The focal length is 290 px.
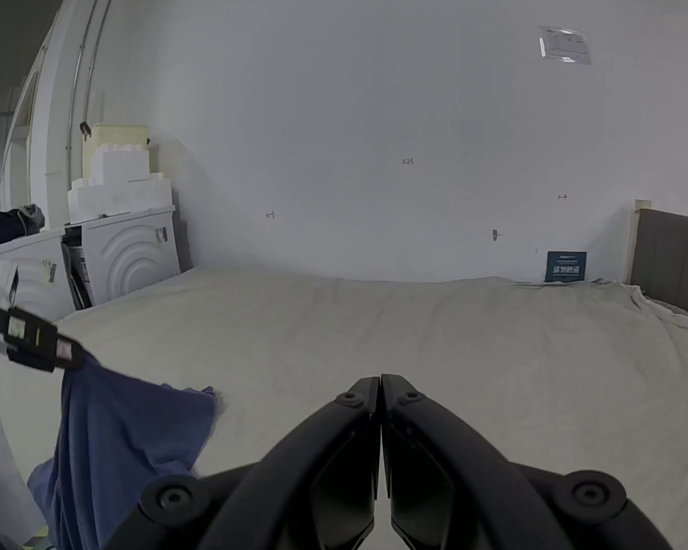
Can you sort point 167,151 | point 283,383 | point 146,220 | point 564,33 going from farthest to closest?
1. point 167,151
2. point 146,220
3. point 564,33
4. point 283,383

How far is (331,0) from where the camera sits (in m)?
0.92

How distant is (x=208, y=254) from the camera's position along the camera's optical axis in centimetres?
156.3

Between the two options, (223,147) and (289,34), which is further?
(223,147)

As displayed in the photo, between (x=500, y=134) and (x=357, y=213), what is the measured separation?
653 millimetres

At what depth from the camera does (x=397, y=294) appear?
0.97 meters

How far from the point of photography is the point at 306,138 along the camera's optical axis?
1.16m

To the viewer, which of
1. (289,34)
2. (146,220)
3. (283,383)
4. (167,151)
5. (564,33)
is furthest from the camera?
(167,151)

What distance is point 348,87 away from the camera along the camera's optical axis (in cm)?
102.9

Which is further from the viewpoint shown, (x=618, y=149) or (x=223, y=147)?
(x=223, y=147)

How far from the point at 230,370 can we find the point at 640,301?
3.737ft

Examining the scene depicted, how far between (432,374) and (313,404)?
234mm

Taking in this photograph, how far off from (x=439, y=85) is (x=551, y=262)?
83.3cm

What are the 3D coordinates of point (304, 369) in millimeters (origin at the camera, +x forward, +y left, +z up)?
(590, 86, -198)

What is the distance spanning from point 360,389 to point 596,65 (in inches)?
54.96

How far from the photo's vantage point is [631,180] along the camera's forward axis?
71.4 centimetres

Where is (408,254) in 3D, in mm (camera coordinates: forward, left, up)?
(1147, -258, 81)

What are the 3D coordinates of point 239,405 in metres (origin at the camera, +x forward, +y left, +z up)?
(0.486, 0.196, -0.240)

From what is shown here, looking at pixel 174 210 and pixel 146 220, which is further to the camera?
pixel 174 210

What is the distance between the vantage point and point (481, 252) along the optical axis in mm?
1039

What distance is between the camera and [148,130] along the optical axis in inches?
60.05

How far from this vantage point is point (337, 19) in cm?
94.2

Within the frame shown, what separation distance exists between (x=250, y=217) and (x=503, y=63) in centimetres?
131.8
